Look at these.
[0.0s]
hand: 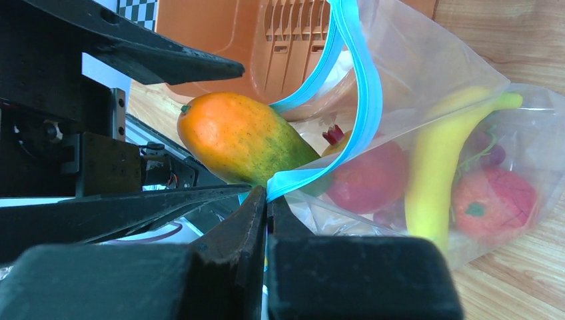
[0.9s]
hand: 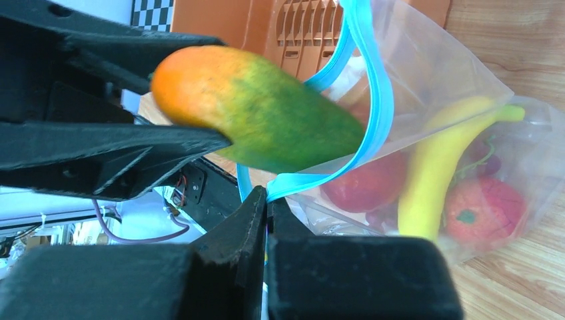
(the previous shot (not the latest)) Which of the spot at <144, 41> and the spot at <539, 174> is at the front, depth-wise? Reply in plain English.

The spot at <144, 41>, I think.

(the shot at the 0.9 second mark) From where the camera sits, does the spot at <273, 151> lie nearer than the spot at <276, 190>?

no

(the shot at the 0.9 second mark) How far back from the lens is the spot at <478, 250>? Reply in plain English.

I'd estimate 27.3 centimeters.

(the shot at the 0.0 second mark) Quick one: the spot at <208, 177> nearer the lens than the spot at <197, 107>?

no

